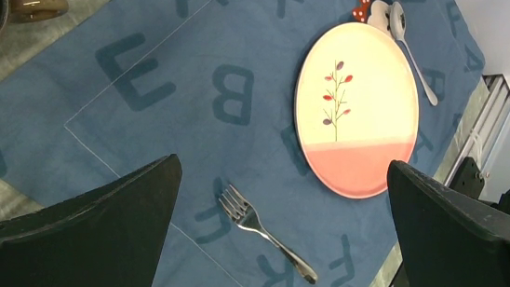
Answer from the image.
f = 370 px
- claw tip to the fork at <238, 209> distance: 8.4 in
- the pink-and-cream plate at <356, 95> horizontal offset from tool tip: Right by 3.0 in
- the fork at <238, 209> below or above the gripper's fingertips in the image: Below
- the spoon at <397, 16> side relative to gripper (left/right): Right
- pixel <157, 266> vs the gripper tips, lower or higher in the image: Lower
